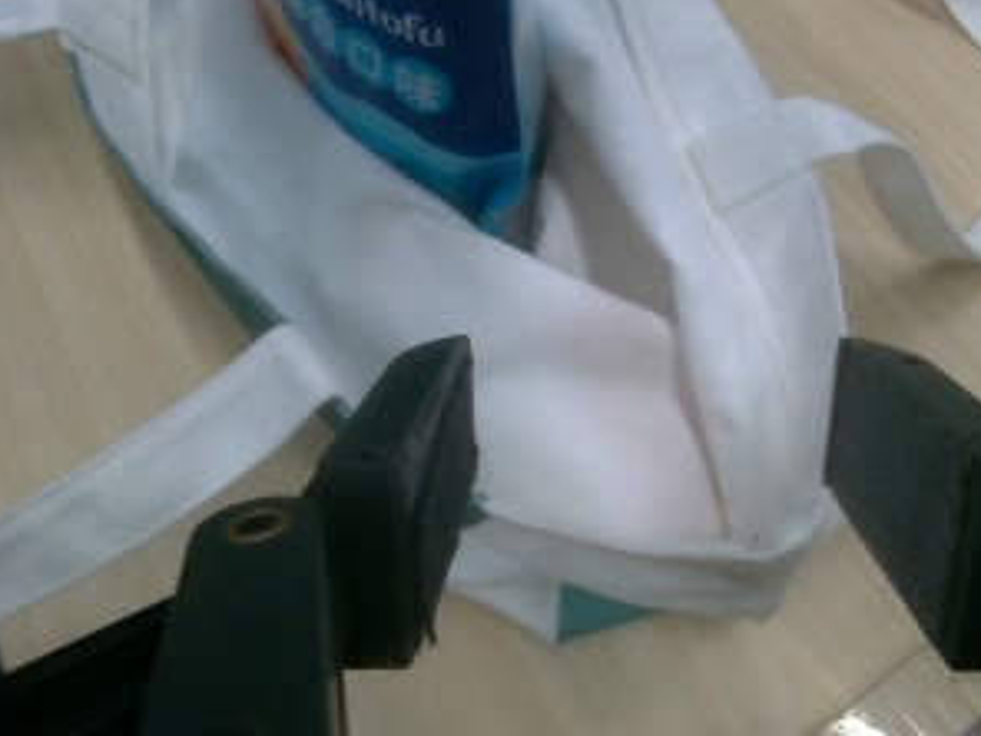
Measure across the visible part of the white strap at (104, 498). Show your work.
Physical size: about 2.2 cm
Opposite edges: (84, 467), (134, 545)
Apparent size = sqrt((134 - 84)^2 + (545 - 467)^2) = 93 px
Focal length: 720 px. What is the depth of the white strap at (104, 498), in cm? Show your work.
Distance from the camera = focal length * physical size / apparent size = 720 * 2.2 / 93 = 17.0 cm
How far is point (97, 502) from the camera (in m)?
0.164
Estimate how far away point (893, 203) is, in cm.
22.8
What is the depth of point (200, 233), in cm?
23.2
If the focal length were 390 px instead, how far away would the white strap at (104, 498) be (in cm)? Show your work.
Distance from the camera = focal length * physical size / apparent size = 390 * 2.2 / 93 = 9.2 cm
